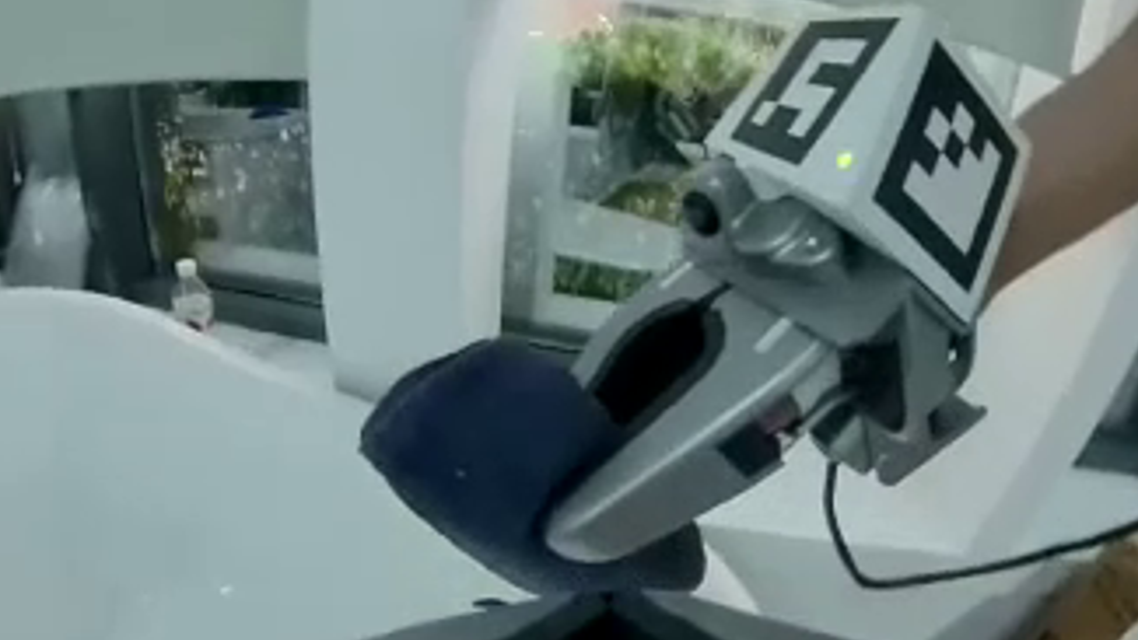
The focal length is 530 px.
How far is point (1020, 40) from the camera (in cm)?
60.5
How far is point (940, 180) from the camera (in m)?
0.122
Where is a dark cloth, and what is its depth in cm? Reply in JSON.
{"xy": [491, 431], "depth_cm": 14.7}
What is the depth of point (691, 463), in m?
0.137
